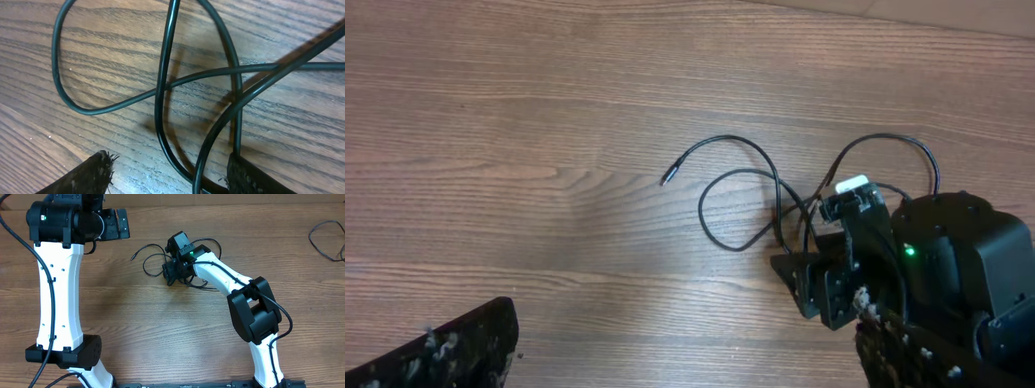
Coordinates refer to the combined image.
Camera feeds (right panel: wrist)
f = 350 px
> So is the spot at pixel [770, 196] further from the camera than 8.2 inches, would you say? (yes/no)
yes
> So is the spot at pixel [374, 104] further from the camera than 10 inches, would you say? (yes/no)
yes
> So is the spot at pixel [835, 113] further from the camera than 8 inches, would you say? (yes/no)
yes
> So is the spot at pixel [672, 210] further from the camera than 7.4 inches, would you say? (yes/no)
yes
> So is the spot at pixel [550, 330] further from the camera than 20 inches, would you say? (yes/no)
no
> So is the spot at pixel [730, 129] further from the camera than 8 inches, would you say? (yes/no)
yes
